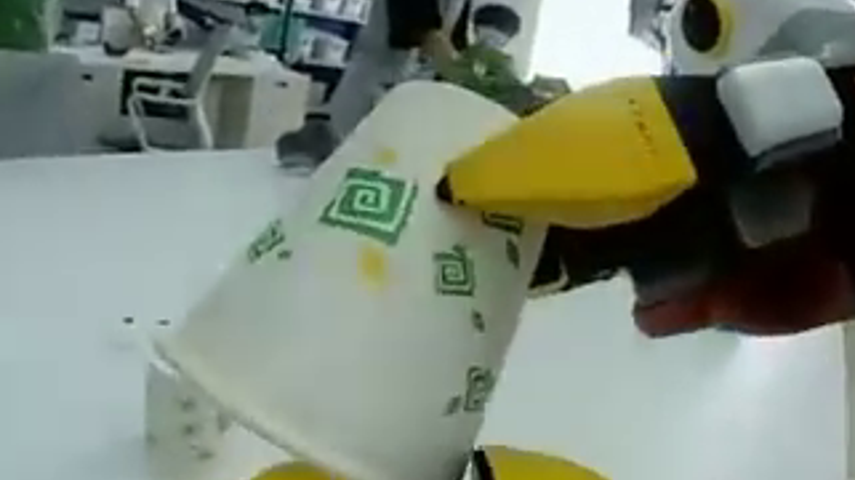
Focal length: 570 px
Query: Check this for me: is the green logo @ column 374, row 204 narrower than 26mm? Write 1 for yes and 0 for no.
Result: 1
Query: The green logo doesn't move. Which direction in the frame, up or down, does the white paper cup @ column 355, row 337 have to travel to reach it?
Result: up
